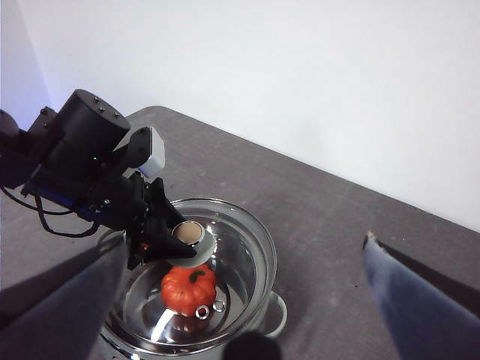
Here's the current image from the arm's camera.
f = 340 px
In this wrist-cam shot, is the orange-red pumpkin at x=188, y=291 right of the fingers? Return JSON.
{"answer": false}
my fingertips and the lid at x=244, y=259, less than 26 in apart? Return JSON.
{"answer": true}
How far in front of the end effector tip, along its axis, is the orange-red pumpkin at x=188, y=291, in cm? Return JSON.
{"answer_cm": 27.8}
